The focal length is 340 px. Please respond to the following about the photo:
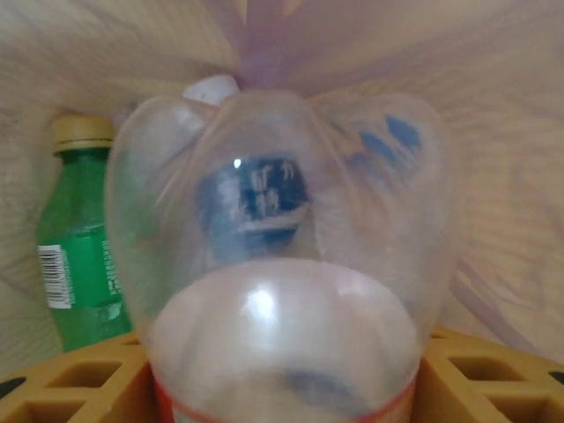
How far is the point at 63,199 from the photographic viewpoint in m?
0.174

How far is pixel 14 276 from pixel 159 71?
127 mm

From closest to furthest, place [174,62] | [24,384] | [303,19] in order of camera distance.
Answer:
[24,384] < [303,19] < [174,62]

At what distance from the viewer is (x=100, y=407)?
2.18 inches

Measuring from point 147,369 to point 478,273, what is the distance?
0.356ft

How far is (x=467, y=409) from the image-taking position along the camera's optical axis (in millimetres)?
53

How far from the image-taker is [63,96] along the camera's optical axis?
17.4cm

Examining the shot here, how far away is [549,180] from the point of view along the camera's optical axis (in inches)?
3.58

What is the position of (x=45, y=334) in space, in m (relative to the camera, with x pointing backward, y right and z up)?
(-0.189, -0.130, -0.070)

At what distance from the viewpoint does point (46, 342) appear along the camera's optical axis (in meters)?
0.190

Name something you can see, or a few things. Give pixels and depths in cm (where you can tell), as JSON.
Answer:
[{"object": "green bottle", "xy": [83, 256], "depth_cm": 16.8}, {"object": "clear bottle", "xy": [282, 326]}]

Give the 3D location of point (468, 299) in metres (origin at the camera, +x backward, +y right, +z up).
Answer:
(-0.123, 0.069, -0.032)

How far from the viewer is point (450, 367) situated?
6.5 cm

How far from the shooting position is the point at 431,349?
0.071m

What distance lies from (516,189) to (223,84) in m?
0.130

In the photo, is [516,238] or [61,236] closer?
[516,238]

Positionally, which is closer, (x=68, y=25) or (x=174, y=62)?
(x=68, y=25)

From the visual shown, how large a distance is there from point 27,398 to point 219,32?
0.421 feet
